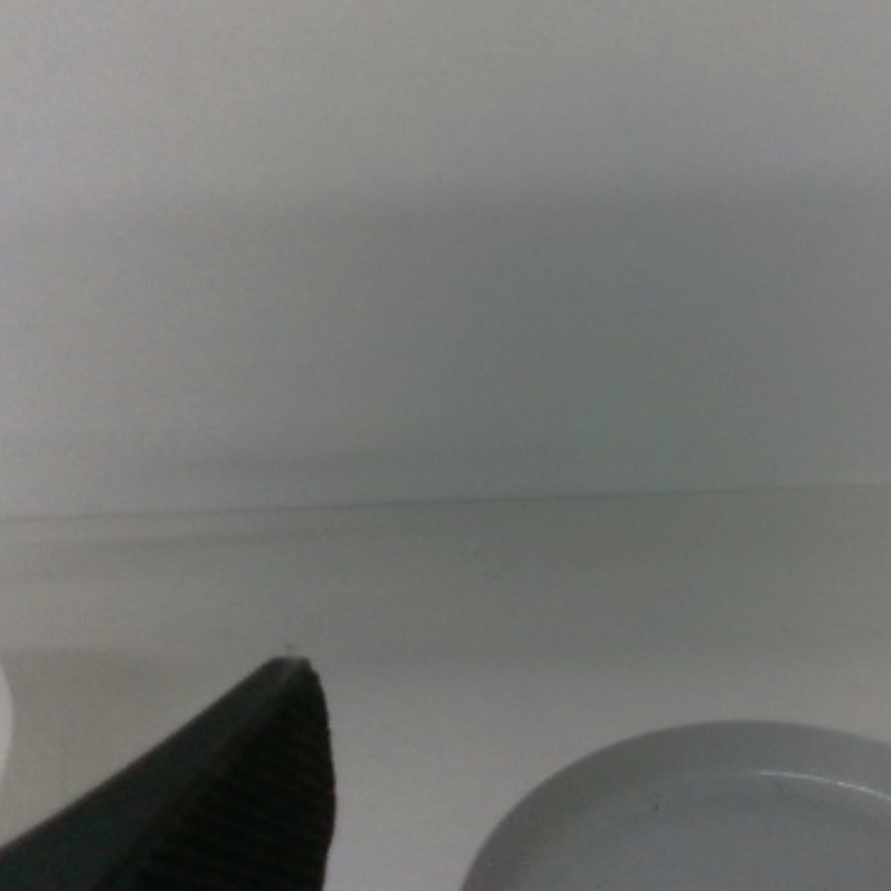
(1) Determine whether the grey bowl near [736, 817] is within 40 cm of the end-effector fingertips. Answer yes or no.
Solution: yes
